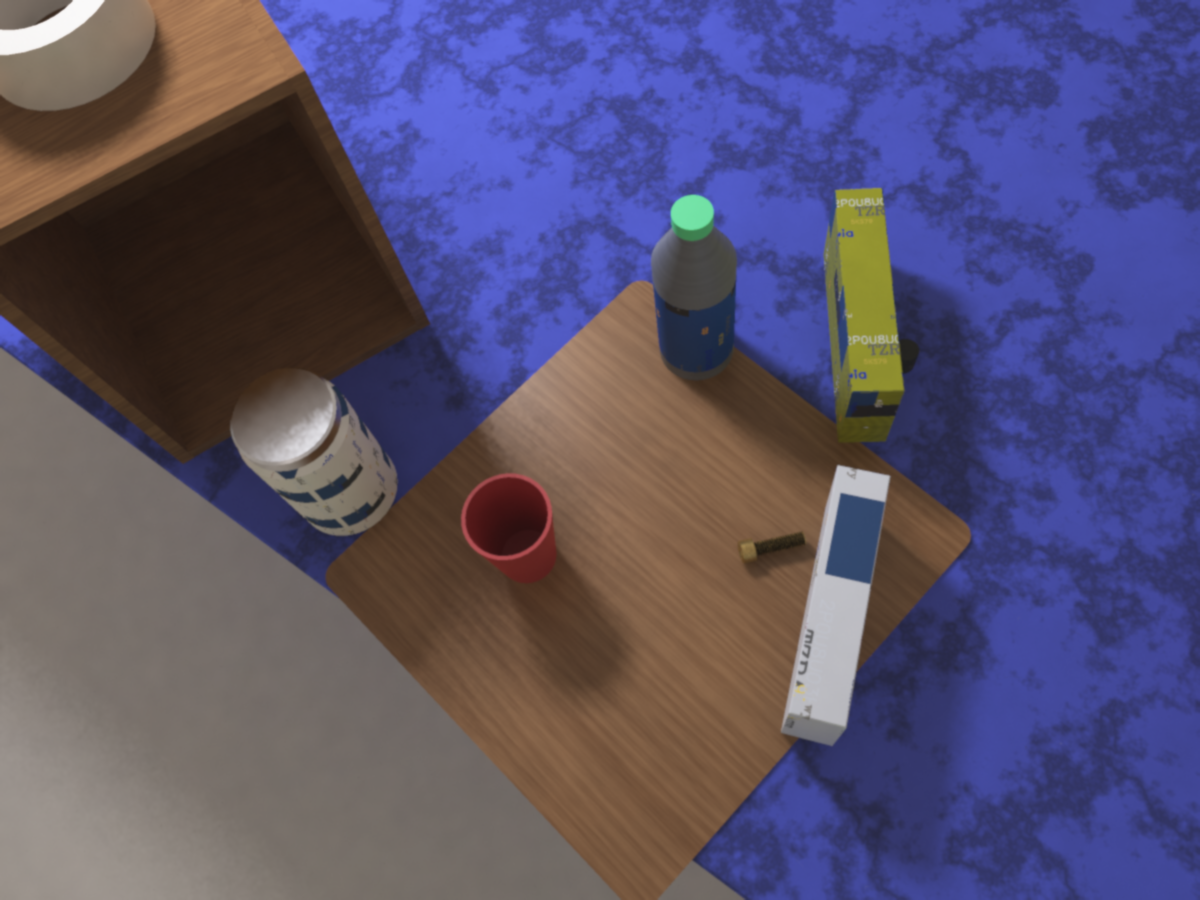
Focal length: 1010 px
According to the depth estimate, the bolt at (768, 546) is seven hundred ninety-seven millimetres from the camera.
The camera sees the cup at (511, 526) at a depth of eight hundred twenty-two millimetres.
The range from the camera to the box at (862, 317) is seven hundred eighty-one millimetres.
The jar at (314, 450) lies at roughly seven hundred nineteen millimetres from the camera.
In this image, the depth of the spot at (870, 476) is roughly seven hundred thirty-three millimetres.
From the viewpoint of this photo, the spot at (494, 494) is seven hundred seventy-three millimetres away.
